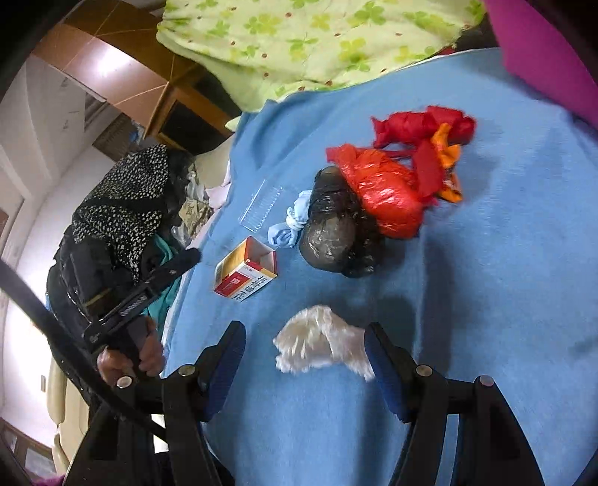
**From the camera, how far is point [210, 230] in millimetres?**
535 mm

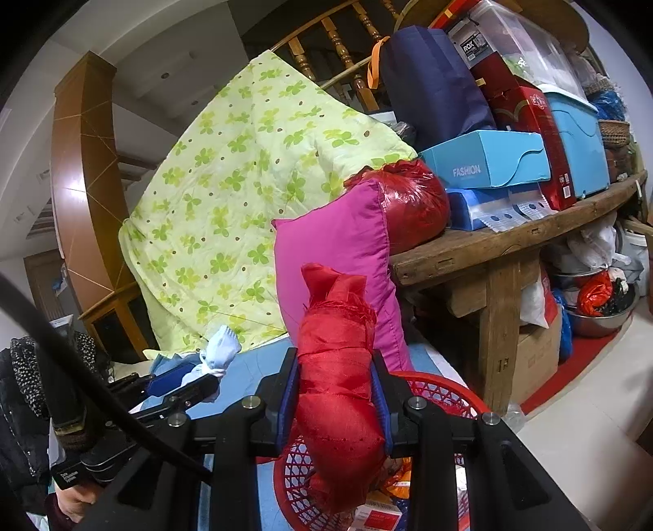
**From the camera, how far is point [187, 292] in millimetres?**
1064 mm

